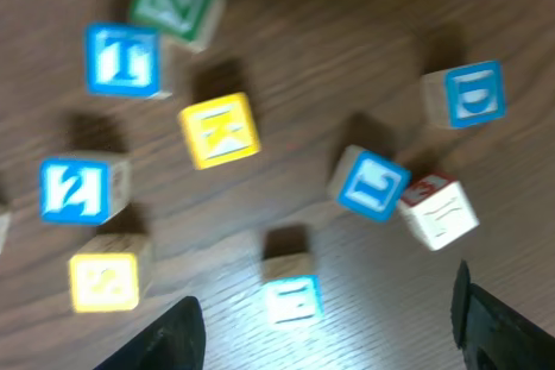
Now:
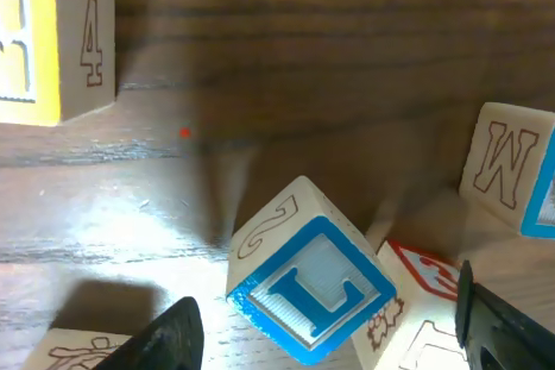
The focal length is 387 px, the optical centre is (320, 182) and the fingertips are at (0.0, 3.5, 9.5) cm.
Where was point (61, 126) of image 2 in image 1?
[257, 153]
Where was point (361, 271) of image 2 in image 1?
[390, 169]
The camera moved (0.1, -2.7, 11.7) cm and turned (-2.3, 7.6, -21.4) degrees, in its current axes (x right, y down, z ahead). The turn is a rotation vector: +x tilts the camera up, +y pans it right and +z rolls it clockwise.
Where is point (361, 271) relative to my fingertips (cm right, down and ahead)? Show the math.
Same point in image 1: (390, 169)
Lens distortion: small
Corrected for the turn = (390, 169) rotated by (2.3, -7.6, 21.4) degrees = (342, 171)
Shift in y = 171 - 271 = -100 px
Pixels from centre = 171 - 182 = -11 px
Depth = (focal length * move down - pixels from centre * move ahead) / shift = (387 * (-2.7) - (-11) * 11.7) / (-100) = (-1044.9 - (-128.7)) / (-100) = -916.2 / (-100) = 9.2 cm
Right of the camera = (x - centre x) * depth / focal length = (361 - 320) * 9.2 / 387 = 1.0 cm
Down from the camera = (y - centre y) * depth / focal length = (271 - 182) * 9.2 / 387 = 2.1 cm
From the fingertips = (right, down, depth) - fingertips = (1.0, 2.1, 9.2) - (0.0, 3.5, 9.5) = (1.0, -1.4, -0.3) cm
Between the fingers? maybe
